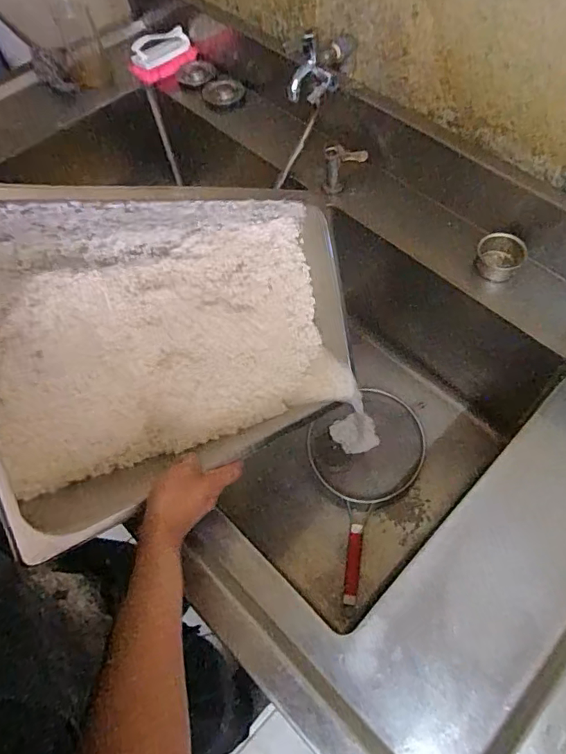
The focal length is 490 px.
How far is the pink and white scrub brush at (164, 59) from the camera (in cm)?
103.4
